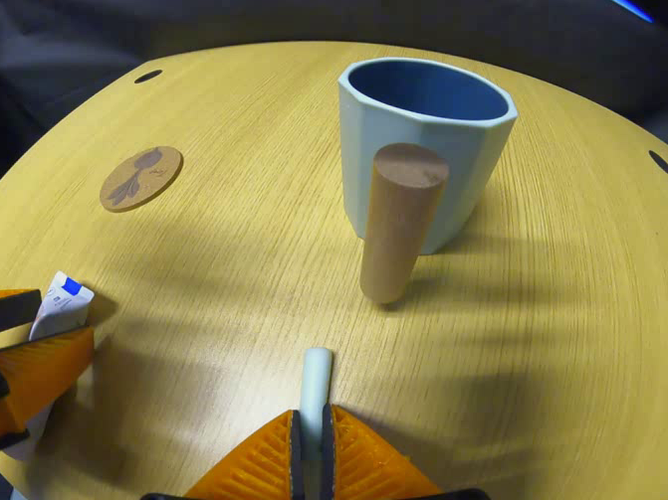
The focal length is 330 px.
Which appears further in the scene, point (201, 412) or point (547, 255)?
point (547, 255)

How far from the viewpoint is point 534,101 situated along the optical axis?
301 mm

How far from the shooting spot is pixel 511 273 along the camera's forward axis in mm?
169

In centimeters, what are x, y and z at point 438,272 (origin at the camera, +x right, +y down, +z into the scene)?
(5.9, 1.3, 17.1)

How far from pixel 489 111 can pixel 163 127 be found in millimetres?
300

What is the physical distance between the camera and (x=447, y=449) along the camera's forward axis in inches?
4.59

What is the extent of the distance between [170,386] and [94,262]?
0.126 meters

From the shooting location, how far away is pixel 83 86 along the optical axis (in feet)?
1.430

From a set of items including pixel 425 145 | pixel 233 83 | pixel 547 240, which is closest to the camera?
pixel 425 145

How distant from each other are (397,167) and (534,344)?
13.8 centimetres

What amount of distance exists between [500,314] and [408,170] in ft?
0.391

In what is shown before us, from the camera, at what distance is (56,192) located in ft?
0.796

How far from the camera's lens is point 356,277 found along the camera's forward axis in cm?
17.1

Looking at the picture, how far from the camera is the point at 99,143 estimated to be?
0.932 ft

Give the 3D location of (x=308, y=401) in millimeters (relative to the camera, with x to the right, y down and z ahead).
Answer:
(-11, 78, 129)

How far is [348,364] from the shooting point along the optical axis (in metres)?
0.145

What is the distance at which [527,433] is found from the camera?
4.57 inches

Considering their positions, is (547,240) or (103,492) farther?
(547,240)

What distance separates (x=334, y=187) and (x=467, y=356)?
0.143 m

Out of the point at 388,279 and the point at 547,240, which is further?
the point at 547,240

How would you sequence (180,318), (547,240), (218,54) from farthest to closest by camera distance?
(218,54) → (547,240) → (180,318)

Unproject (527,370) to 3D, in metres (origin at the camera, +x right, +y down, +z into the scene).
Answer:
(0.106, 0.069, 0.136)

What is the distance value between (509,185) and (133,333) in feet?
0.916
